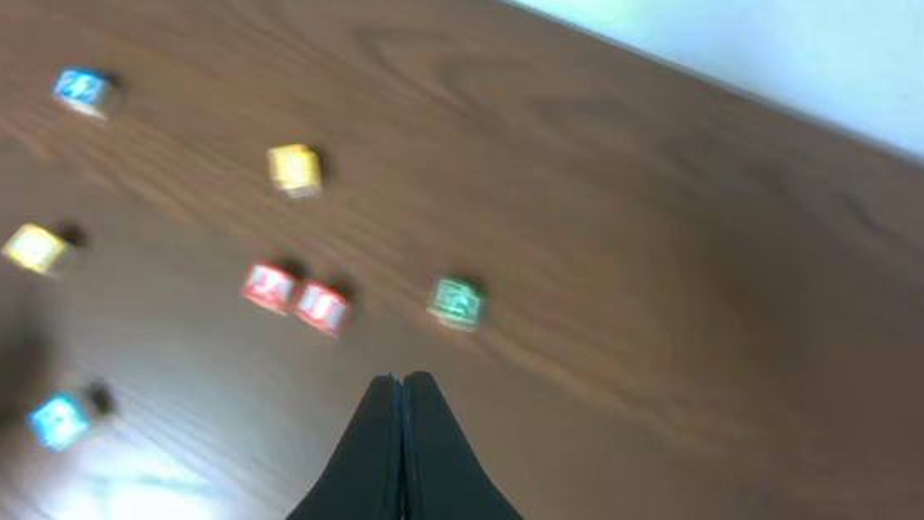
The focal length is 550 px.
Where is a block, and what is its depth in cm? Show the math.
Position in the image: (322, 307)
Edge pixels: (301, 297), (343, 318)
Apparent size = √((343 − 301)² + (318 − 297)²) = 47 px
Real size ≈ 3.9 cm
Depth = focal length × real size / apparent size = 550 × 3.9 / 47 = 45.6 cm
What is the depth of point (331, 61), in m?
0.551
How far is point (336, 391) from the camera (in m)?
0.458
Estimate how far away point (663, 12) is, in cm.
52.7
